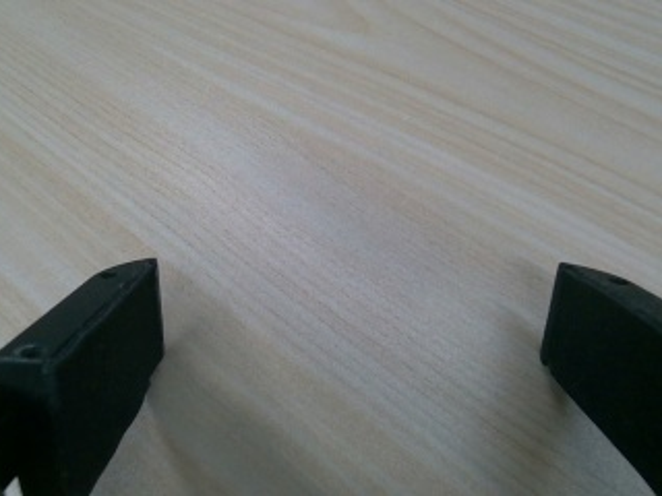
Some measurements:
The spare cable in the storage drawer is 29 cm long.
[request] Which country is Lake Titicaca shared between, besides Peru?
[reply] Bolivia
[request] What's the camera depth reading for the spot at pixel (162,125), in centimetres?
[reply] Approx. 13.2 centimeters
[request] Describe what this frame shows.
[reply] Two black gripper fingers reach in from the lower left and right over a bare, pale wood-grain surface.
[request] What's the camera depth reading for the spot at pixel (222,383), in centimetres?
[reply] Approx. 9.8 centimeters
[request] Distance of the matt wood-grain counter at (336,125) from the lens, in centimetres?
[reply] Approx. 13.4 centimeters
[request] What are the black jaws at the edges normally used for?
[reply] They're used to grasp and hold objects.
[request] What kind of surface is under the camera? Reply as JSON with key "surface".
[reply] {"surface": "light wood-grain"}
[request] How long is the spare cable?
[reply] The spare cable is 29 cm long.
